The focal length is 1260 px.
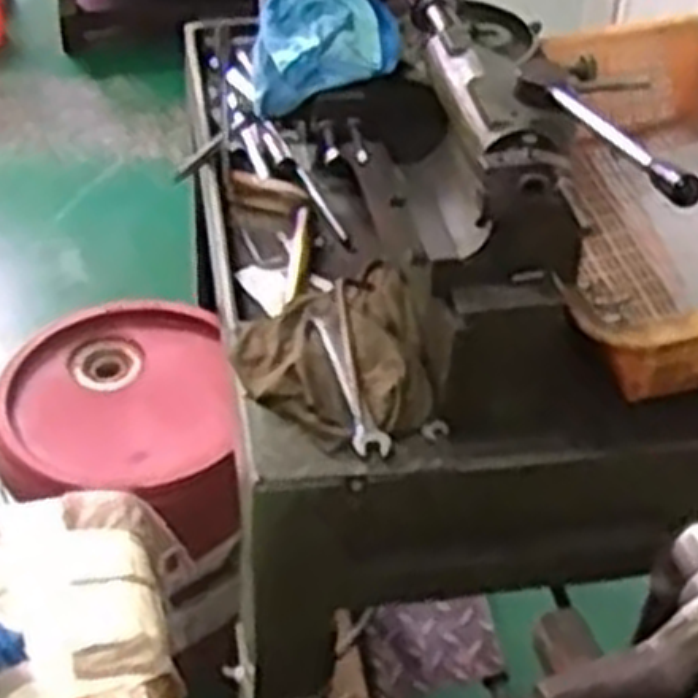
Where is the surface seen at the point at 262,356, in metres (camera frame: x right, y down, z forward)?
(-0.064, 0.004, 0.946)

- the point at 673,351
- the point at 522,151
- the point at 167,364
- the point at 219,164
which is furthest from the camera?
the point at 167,364

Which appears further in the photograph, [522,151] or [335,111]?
[335,111]

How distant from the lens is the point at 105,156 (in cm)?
241.1

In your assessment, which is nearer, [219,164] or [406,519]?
[406,519]

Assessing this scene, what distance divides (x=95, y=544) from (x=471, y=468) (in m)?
0.264

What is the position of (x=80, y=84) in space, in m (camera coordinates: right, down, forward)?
(-0.589, -0.577, 2.720)

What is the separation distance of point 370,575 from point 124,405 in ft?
1.971

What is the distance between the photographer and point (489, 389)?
0.914m

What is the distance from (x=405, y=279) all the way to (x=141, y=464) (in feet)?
1.742

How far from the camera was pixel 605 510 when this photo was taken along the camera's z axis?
95.4 centimetres

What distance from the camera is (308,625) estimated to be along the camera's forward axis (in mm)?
980

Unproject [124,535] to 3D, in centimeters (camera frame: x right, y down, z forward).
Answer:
(-15.0, 12.2, 87.4)

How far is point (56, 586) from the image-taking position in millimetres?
848

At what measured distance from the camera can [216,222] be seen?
3.691 feet

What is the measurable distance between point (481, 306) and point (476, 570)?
0.227 metres

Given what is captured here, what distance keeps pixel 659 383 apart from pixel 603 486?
0.086 metres

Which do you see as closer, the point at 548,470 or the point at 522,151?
the point at 522,151

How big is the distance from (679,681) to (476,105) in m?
0.457

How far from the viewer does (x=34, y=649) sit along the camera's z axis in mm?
810

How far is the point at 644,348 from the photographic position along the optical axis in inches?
34.87

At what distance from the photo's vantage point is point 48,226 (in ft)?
7.967

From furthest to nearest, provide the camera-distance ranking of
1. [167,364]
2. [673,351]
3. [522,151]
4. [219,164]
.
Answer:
[167,364] > [219,164] > [673,351] > [522,151]
